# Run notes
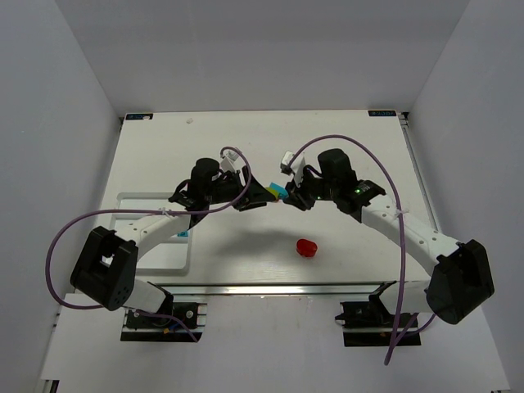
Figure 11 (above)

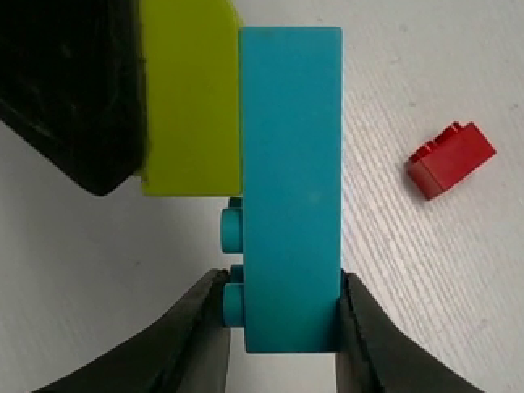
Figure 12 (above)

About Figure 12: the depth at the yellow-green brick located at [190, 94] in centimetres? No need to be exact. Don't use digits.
twelve centimetres
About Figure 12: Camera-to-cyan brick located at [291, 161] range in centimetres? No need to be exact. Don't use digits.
twelve centimetres
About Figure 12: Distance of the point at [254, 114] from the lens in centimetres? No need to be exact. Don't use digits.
twelve centimetres
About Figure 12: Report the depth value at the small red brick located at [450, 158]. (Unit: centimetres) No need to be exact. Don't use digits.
twenty-nine centimetres
